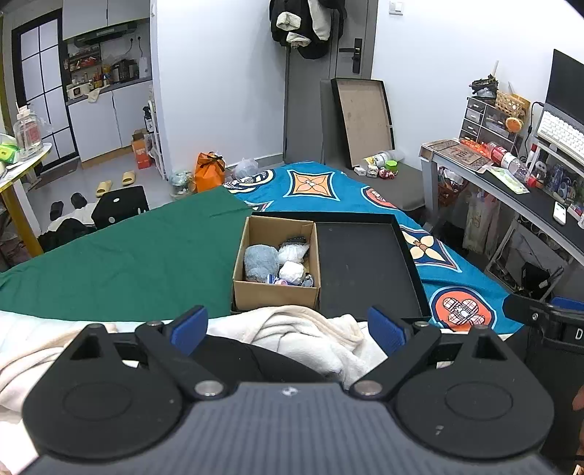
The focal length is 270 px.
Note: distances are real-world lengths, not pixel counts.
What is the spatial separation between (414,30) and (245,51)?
1.038m

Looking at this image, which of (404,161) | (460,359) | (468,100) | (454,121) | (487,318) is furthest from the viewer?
(404,161)

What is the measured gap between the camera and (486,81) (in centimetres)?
63.2

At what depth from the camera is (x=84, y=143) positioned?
1.949 meters

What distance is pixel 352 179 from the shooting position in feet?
3.048

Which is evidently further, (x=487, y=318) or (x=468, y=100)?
(x=468, y=100)

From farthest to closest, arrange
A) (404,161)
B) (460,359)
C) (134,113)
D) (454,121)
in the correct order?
(134,113) → (404,161) → (454,121) → (460,359)

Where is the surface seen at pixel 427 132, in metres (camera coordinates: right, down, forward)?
(0.621, -0.496, 1.031)

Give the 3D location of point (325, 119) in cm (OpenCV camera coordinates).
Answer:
(14.6, -49.9, 100.8)

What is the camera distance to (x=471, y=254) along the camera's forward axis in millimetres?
906

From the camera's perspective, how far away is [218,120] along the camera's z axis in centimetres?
158.5

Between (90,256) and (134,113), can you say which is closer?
(90,256)

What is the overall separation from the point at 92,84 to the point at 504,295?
129.64 inches

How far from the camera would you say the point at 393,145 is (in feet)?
3.992

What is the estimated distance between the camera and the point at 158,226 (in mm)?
720

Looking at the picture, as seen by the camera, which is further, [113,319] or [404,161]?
[404,161]

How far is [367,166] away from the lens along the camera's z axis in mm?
1040

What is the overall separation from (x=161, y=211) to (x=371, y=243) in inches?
24.46

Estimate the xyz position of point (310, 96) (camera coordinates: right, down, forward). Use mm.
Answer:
(142, -941, 1560)

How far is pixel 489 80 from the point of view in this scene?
0.621m

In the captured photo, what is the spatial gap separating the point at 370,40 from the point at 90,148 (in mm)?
2551

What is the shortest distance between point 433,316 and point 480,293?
0.163 metres

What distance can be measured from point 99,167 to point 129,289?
2.243 m
